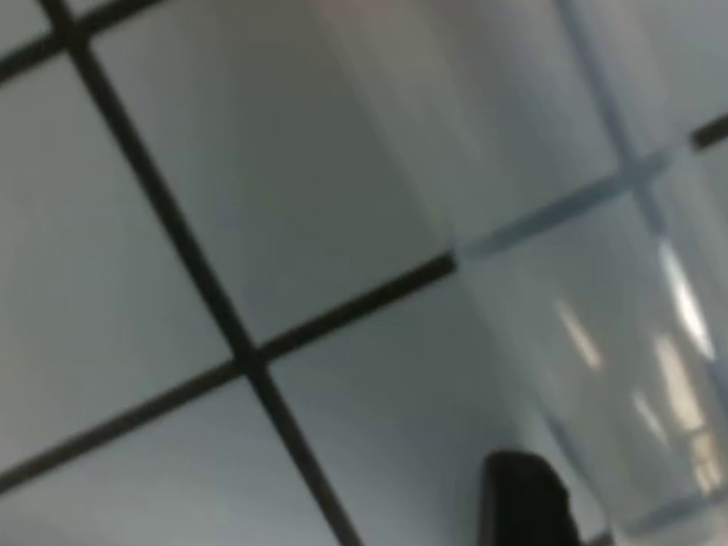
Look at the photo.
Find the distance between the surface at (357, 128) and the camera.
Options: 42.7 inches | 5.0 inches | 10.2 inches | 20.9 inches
5.0 inches
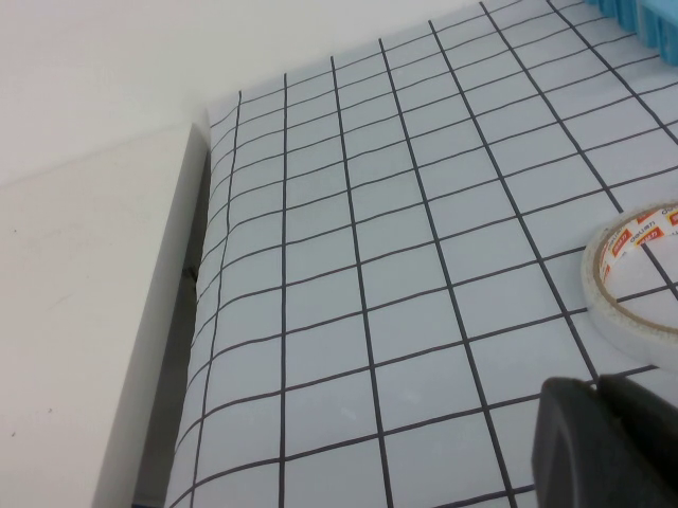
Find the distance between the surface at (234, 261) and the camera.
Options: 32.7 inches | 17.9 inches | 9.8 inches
17.9 inches
